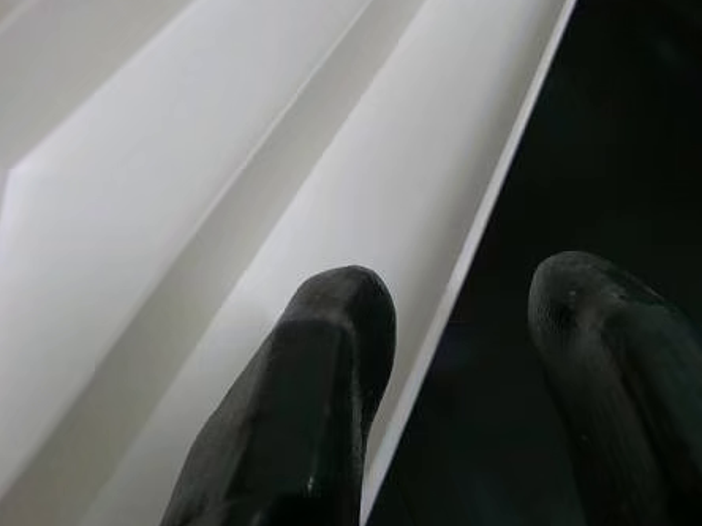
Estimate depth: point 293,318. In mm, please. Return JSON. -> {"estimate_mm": 78}
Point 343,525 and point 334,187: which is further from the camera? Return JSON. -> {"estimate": "point 334,187"}
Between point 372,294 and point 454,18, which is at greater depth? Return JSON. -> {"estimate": "point 454,18"}
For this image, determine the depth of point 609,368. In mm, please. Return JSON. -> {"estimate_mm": 68}
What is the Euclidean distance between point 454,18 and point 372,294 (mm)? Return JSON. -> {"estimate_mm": 132}
